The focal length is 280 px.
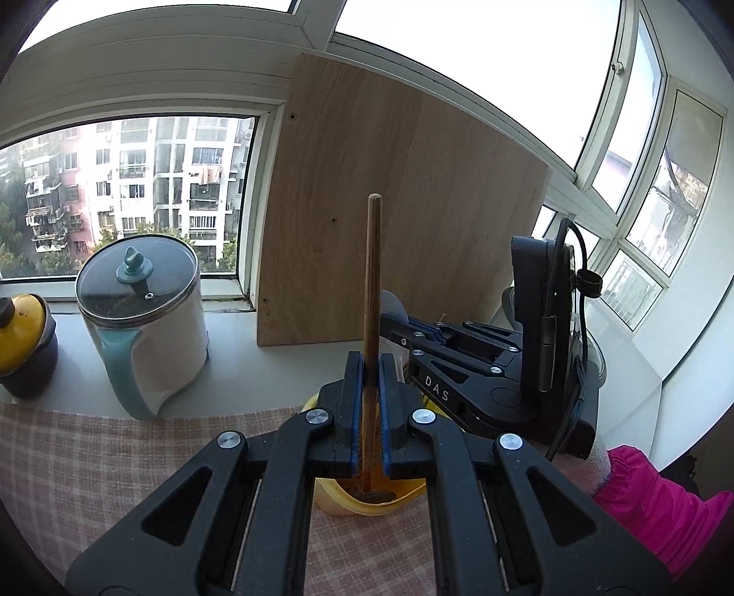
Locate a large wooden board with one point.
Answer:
[390, 206]

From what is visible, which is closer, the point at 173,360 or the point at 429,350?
the point at 429,350

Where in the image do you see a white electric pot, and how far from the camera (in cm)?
(147, 330), 21.2 cm

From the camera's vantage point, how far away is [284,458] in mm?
61

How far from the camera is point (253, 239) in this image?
0.41 metres

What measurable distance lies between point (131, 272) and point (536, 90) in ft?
2.81

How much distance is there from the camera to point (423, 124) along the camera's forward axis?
1.114 feet

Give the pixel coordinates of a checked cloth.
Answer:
(92, 482)

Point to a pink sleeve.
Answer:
(661, 500)

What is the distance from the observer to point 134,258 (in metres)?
0.23

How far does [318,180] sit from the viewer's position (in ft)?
1.07

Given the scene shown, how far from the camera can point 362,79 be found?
0.28 meters

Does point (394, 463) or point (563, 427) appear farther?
point (563, 427)

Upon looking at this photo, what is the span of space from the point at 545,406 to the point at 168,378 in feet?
1.19

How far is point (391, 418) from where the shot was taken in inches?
3.13

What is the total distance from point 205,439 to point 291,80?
0.43 meters

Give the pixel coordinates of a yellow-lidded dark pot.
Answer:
(23, 339)

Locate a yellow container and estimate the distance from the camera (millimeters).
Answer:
(367, 507), 158 millimeters

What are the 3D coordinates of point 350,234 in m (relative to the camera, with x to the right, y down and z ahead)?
(-0.024, -0.077, 0.384)

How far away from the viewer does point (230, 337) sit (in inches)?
16.07

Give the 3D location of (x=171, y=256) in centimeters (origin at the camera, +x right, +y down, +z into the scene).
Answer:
(-24.1, -4.0, 28.5)

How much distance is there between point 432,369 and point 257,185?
344 mm

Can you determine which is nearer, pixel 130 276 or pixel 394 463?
pixel 394 463
